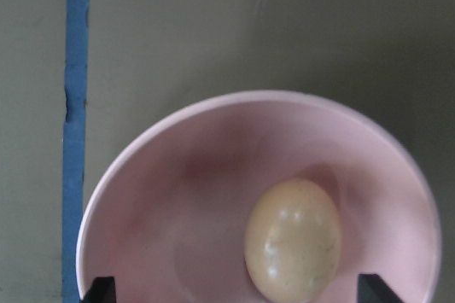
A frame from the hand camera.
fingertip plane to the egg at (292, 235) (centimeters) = 1
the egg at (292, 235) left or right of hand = right
